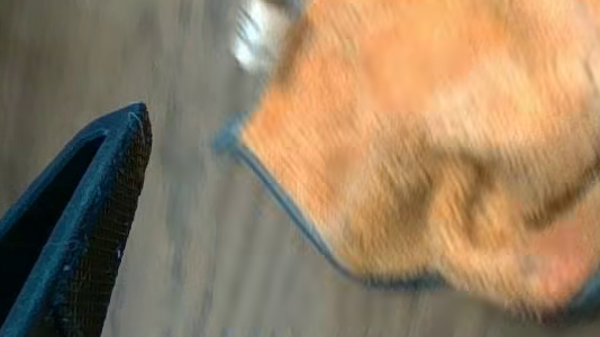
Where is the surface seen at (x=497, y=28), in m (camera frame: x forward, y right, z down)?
(0.192, 0.054, -0.038)

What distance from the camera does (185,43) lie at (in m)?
0.296

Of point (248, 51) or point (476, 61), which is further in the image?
point (248, 51)

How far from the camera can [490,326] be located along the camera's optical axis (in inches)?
8.62

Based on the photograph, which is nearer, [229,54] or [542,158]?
[542,158]

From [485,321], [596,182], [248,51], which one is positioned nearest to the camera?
[596,182]

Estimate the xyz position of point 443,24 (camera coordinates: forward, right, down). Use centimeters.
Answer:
(20.3, 4.1, -4.1)

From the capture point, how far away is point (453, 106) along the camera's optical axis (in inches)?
7.73

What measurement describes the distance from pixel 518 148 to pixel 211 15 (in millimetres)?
145

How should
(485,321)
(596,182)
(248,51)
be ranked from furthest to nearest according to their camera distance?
(248,51)
(485,321)
(596,182)

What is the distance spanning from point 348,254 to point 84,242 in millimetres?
140

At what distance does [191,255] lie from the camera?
0.309 m

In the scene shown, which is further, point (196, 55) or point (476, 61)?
point (196, 55)

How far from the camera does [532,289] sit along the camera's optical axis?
191 mm

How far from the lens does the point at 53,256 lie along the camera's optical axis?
0.302 ft

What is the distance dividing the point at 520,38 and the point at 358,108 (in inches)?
2.18

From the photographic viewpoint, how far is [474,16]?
0.197 meters

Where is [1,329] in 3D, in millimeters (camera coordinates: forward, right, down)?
(82, -32, 18)

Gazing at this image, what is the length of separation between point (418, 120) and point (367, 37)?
0.033m

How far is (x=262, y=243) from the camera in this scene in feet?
0.922

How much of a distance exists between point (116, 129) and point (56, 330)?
0.037m

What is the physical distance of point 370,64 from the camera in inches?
8.63

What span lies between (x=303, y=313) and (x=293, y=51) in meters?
0.097
